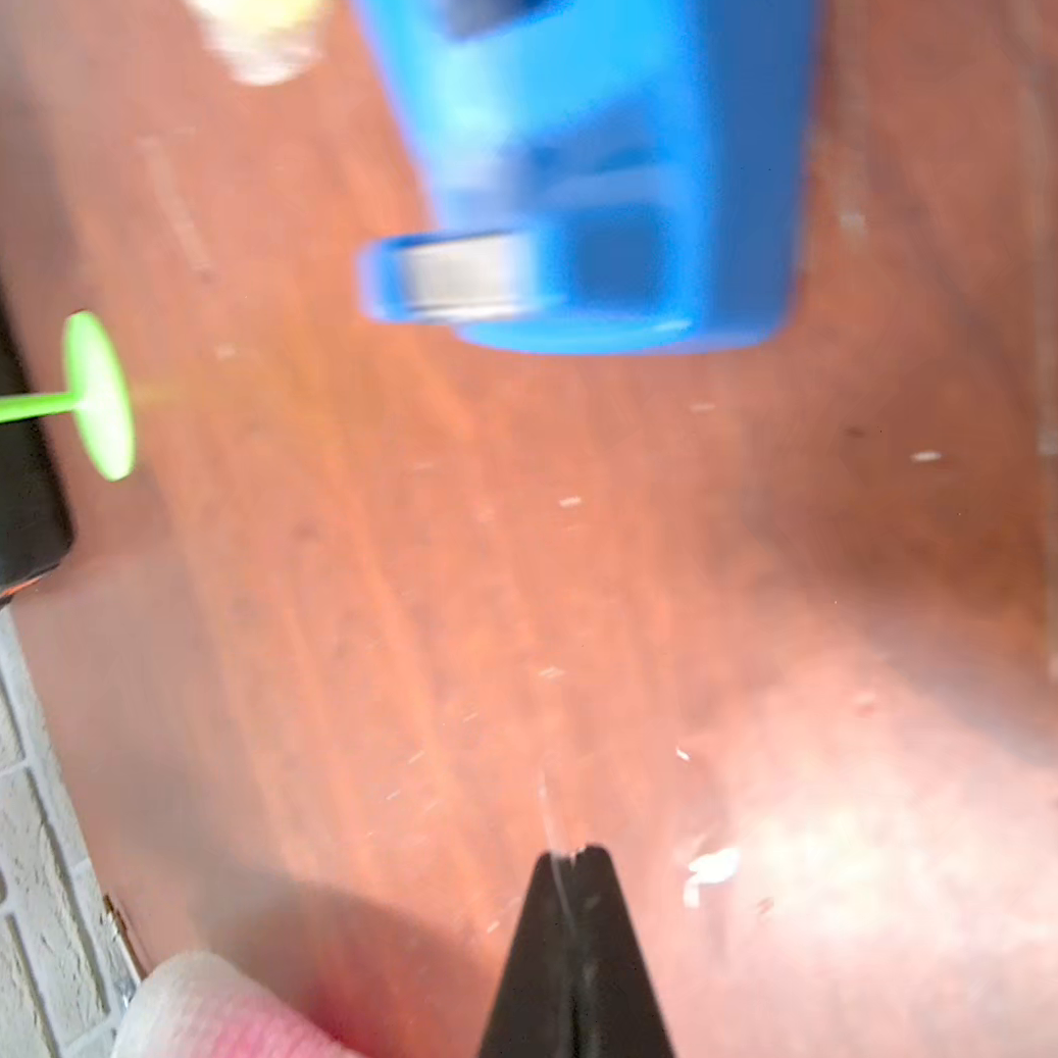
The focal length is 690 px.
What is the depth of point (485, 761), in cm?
18.0
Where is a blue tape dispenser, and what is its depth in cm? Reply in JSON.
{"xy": [586, 134], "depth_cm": 8.5}
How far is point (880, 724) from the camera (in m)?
0.105
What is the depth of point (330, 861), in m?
0.266
